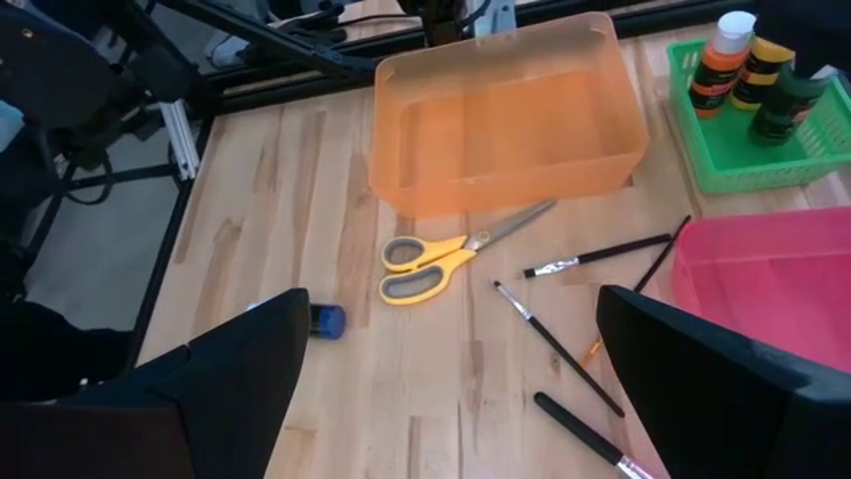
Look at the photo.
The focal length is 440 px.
gripper has to go right for the green tray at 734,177?
(A) No
(B) Yes

(B) Yes

The gripper needs to line up with the white cap at 731,40; what side-to-side move does that take?
(A) right by 24.5 cm
(B) left by 24.5 cm

(A) right by 24.5 cm

Find the gripper-frame vertical offset from the pointing axis to the white cap at 731,40.
(A) down by 8.2 cm
(B) up by 8.2 cm

(B) up by 8.2 cm

